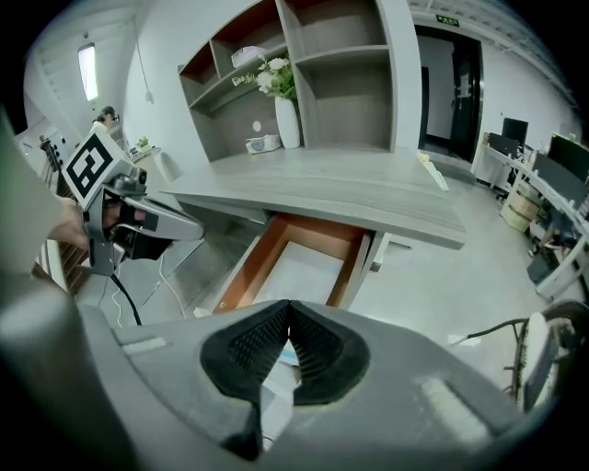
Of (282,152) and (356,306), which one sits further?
(356,306)

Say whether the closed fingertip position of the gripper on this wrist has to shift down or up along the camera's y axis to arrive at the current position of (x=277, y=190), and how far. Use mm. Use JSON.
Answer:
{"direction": "up", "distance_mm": 119}

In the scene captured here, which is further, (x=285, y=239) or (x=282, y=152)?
(x=282, y=152)

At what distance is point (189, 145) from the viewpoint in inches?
33.81

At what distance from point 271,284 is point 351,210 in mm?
191

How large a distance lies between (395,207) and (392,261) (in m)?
0.83

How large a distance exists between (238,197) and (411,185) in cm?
26.8

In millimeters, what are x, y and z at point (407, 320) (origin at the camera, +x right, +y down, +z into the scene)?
(555, 419, 496)

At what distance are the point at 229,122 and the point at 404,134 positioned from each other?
780 mm

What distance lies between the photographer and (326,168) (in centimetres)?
24.6

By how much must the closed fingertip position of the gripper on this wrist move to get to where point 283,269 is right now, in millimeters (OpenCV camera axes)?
(-9, 15, 153)

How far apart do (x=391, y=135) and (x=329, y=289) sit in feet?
1.33

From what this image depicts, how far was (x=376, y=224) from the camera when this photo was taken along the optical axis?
0.12 metres

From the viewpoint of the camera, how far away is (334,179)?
20.2 cm

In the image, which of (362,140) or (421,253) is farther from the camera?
(421,253)

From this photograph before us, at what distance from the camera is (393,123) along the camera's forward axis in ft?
0.82

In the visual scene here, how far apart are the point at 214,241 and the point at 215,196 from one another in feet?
2.31

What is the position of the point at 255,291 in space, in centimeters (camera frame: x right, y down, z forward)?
(-7.4, 11.3, 26.1)

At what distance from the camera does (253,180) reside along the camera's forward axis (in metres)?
0.27

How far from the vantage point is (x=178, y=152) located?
996 millimetres

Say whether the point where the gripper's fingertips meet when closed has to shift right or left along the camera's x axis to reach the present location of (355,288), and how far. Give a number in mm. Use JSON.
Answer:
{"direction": "right", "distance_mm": 92}

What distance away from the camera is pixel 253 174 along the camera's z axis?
0.990 ft

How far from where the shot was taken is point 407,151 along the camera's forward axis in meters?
0.30

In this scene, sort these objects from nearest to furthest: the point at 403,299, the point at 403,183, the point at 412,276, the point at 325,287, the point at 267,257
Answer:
the point at 403,183
the point at 325,287
the point at 267,257
the point at 403,299
the point at 412,276

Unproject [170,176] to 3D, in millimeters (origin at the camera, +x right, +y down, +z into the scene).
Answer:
(-1620, -773, 1424)

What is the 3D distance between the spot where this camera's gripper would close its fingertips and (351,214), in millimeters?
102

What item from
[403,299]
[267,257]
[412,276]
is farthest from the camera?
[412,276]
